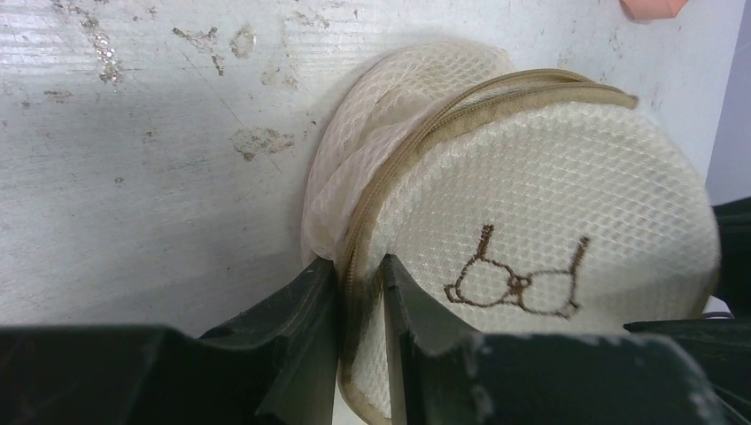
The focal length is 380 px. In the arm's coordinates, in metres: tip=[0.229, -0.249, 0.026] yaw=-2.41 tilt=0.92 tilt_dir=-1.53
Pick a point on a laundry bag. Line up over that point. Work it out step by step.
Laundry bag: at (496, 173)
Where the gripper would land: (335, 249)
Offset right in the picture ≈ 0.033 m
Offset up in the picture ≈ 0.035 m
Picture right, in the arm's axes = (cos(yaw), sin(yaw)) = (cos(-2.41), sin(-2.41)) = (-0.744, -0.668)
Picture up, in the arm's axes = (-sin(yaw), cos(yaw)) = (0.668, -0.744)
Move = offset right · picture right + offset up · picture up = 0.033 · (-0.744, -0.668) + 0.035 · (0.668, -0.744) = (-0.001, -0.048) m
Goal = tip + move = (0.229, -0.249) + (-0.001, -0.048) = (0.228, -0.297) m
Distance to move = √((-0.001)² + (-0.048)²) = 0.048 m
Lined up to begin with (within 0.02 m)? 0.048 ≥ 0.02, so no
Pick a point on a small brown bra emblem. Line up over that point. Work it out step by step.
Small brown bra emblem: at (559, 276)
Where the gripper would land: (335, 249)
Offset right in the picture ≈ 0.064 m
Offset up in the picture ≈ -0.008 m
Picture right, in the arm's axes = (cos(yaw), sin(yaw)) = (cos(-2.41), sin(-2.41)) = (-0.744, -0.668)
Picture up, in the arm's axes = (-sin(yaw), cos(yaw)) = (0.668, -0.744)
Move = offset right · picture right + offset up · picture up = 0.064 · (-0.744, -0.668) + (-0.008) · (0.668, -0.744) = (-0.053, -0.037) m
Goal = tip + move = (0.229, -0.249) + (-0.053, -0.037) = (0.176, -0.286) m
Distance to move = √((-0.053)² + (-0.037)²) = 0.065 m
Lined up to begin with (within 0.02 m)? 0.065 ≥ 0.02, so no
